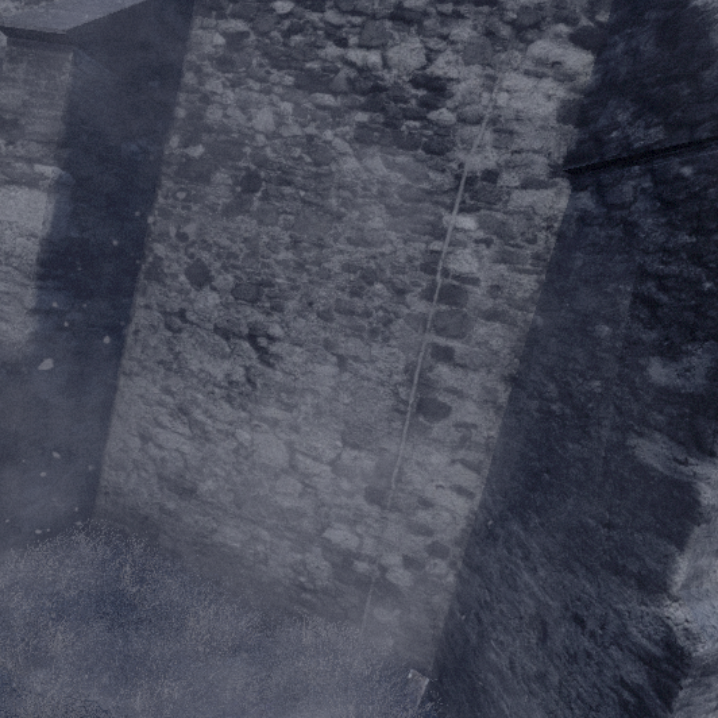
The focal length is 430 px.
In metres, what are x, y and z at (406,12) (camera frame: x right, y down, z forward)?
(0.40, -2.92, 3.48)

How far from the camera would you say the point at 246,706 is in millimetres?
3537

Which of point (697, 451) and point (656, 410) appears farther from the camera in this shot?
point (656, 410)

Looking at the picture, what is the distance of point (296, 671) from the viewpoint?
394cm

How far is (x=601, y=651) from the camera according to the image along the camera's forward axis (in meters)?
2.62

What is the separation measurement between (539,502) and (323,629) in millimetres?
2380

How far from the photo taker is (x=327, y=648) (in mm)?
4102

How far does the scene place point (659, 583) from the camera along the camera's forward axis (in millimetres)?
2378

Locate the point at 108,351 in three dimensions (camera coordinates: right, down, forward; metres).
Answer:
(-2.50, -0.09, 4.29)

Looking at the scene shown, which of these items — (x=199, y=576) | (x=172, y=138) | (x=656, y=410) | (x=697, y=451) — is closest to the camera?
(x=697, y=451)

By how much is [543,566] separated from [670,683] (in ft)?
2.88

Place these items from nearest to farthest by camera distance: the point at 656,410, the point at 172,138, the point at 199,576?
the point at 656,410
the point at 172,138
the point at 199,576

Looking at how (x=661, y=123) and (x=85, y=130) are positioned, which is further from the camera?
(x=85, y=130)

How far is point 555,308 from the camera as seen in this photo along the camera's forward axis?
3.29 m

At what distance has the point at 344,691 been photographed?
371 cm

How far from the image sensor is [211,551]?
445 centimetres

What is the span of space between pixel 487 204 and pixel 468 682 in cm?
383

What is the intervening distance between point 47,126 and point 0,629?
12.9 feet

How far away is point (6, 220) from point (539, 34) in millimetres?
4442

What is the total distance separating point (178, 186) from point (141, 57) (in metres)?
1.07

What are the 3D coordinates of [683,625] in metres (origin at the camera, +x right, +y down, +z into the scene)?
(1.62, 1.33, 2.25)

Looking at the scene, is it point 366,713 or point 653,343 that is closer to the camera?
point 653,343

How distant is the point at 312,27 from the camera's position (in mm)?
3675
